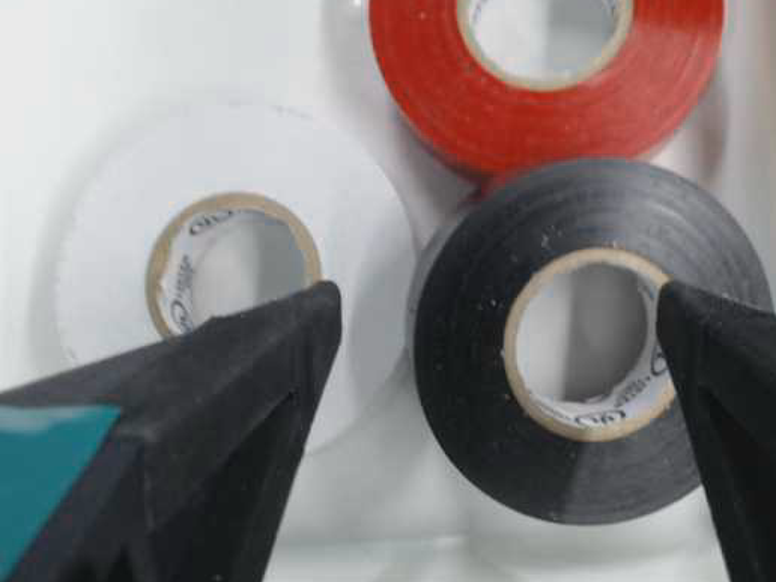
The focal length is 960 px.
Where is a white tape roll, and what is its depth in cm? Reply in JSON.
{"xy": [238, 202], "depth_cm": 19.9}
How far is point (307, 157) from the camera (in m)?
0.20
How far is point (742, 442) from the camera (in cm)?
13.5
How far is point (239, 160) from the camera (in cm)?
20.0
